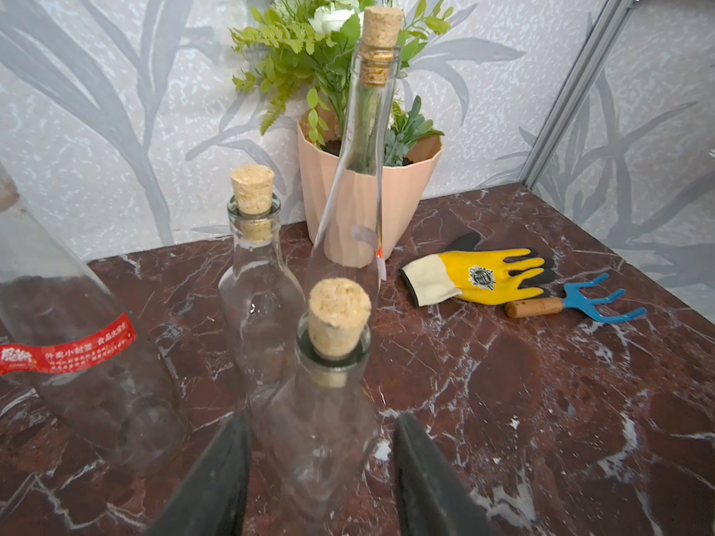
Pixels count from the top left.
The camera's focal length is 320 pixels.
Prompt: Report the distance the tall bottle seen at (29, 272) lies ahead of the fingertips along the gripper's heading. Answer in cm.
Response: 7.6 cm

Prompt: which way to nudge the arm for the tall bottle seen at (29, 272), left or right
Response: Left

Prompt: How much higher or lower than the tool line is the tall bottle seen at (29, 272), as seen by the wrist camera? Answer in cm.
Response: Up: 0.7 cm

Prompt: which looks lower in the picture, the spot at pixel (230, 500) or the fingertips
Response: The spot at pixel (230, 500)

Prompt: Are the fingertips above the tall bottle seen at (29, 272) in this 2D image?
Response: No

